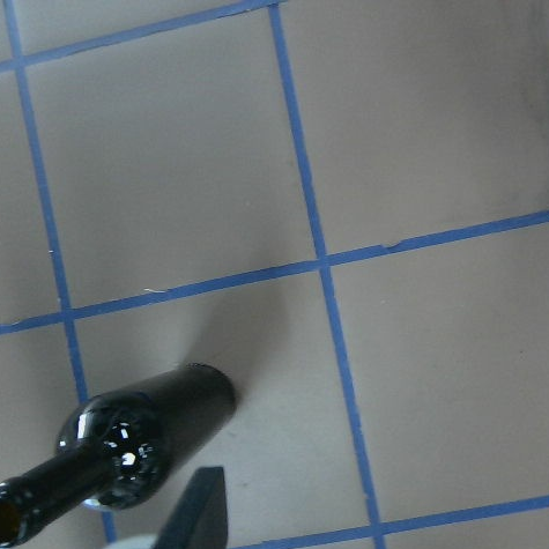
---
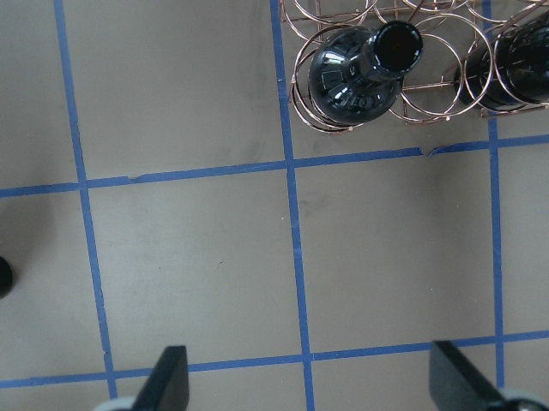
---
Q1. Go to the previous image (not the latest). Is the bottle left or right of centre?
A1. left

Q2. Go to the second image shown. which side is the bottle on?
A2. right

